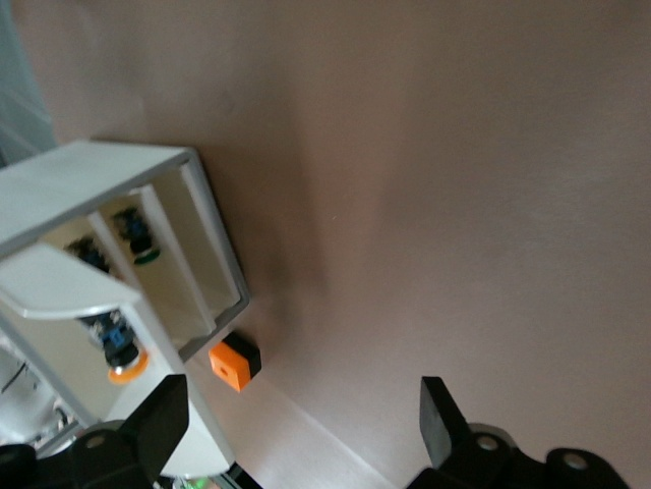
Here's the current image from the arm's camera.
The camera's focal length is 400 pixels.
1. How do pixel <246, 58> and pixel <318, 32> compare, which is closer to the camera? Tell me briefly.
Pixel <318, 32>.
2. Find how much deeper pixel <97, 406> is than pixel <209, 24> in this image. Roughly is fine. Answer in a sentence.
It's 90 mm farther away.
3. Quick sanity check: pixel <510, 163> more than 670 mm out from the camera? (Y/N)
N
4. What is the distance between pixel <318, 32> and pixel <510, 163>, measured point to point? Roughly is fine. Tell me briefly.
Estimated: 196 mm.
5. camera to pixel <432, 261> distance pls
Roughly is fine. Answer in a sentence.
The depth is 398 mm.
